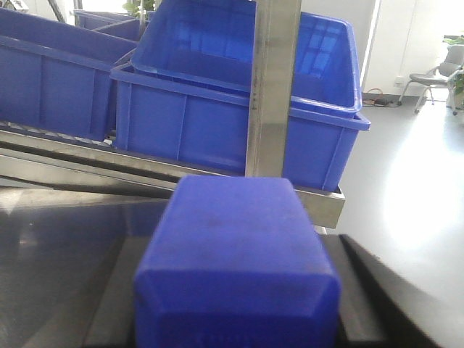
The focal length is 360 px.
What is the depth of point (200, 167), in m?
0.685
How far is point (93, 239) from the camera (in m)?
0.518
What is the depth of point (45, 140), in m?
0.672
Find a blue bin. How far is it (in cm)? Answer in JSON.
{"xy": [203, 124], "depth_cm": 66.8}
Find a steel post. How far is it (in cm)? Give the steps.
Location: (274, 79)
Edges: (252, 87), (291, 89)
Apparent size = √((291 - 252)² + (89 - 87)²) = 39 px
Actual size ≈ 6.0 cm
Depth = focal length × actual size / apparent size = 360 × 6.0 / 39 = 55.4 cm
